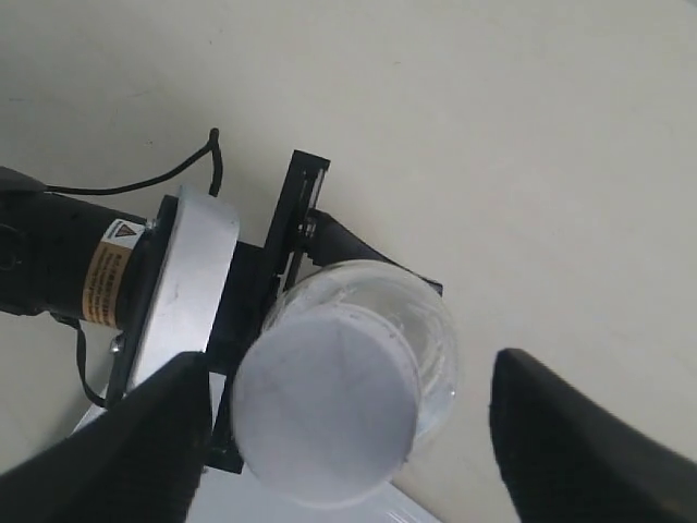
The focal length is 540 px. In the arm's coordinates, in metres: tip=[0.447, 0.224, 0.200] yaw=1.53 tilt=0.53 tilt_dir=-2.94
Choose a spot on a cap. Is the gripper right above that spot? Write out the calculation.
Cap: at (327, 405)
Where the gripper would land: (353, 391)
Error right in the image: about -0.004 m
Error up in the image: about -0.001 m
Image right, in the arm's axes = (cos(yaw), sin(yaw)) = (cos(1.53), sin(1.53)) = (0.041, 0.999)
Image up, in the arm's axes = (-sin(yaw), cos(yaw)) = (-0.999, 0.041)
Move = error right * image right + error up * image up = -0.004 * (0.041, 0.999) + (-0.001) * (-0.999, 0.041) = (0.001, -0.004) m
New position = tip + move = (0.447, 0.224) + (0.001, -0.004) = (0.448, 0.220) m
Length of the move = sqrt(0.001^2 + (-0.004)^2) = 0.004 m
Lined up (within 0.02 m)? 0.004 < 0.02, so yes
